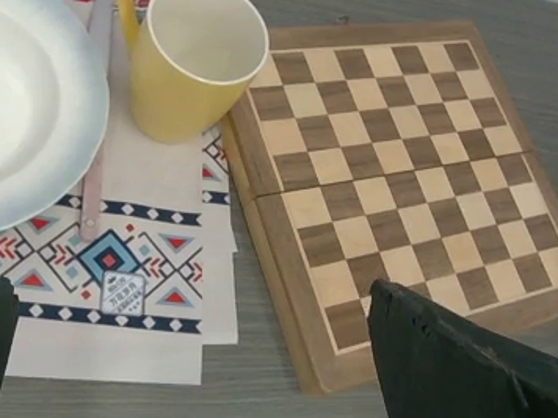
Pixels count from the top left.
the surface at (532,342) distance to camera (cm):
53
relative depth the surface at (372,55) wrt the surface at (543,384) (cm):
46
the surface at (110,86) distance from viewpoint (cm):
45
